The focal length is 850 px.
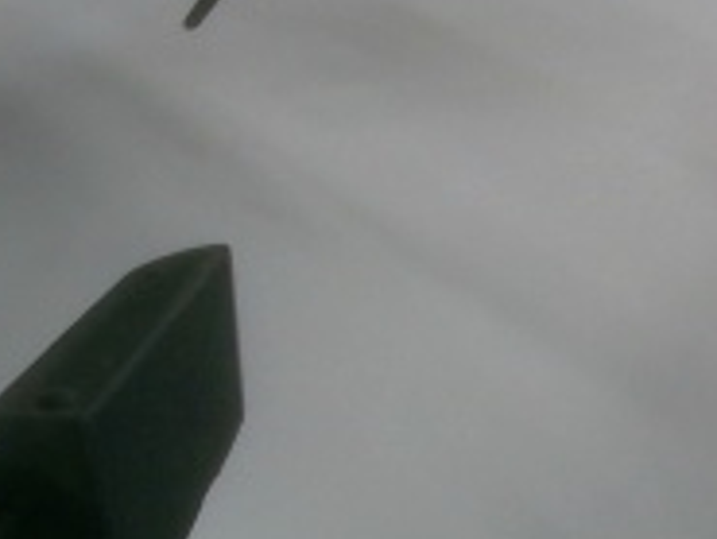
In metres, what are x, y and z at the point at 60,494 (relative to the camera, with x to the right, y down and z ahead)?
(-0.023, 0.018, 0.070)

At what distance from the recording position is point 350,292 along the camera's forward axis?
0.266 meters

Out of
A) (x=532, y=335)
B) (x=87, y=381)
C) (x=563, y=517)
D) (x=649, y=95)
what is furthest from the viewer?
(x=649, y=95)

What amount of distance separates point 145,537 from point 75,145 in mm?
302

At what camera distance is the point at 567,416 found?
0.218 metres

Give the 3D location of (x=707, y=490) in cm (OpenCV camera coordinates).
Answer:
(8.4, 5.3, 19.5)

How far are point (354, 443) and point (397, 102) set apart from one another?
0.162 metres

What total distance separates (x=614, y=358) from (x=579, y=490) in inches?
1.67

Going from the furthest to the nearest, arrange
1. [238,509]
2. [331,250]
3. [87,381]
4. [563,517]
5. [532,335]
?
[331,250], [532,335], [238,509], [563,517], [87,381]

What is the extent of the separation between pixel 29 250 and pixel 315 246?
0.343ft

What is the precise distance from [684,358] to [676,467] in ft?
0.114

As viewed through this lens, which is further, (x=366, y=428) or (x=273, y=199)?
(x=273, y=199)

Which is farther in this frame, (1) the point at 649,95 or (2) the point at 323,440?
(1) the point at 649,95

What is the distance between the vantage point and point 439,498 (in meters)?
0.209

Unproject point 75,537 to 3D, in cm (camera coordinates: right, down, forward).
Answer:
(-2.2, 2.1, 7.1)

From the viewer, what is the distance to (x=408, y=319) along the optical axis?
25.3 cm

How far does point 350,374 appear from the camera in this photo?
9.56 inches

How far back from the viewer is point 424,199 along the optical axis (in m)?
0.292

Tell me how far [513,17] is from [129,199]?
185mm

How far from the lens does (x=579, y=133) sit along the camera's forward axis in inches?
11.94

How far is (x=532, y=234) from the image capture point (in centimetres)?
27.0

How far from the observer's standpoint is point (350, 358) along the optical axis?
9.71 inches
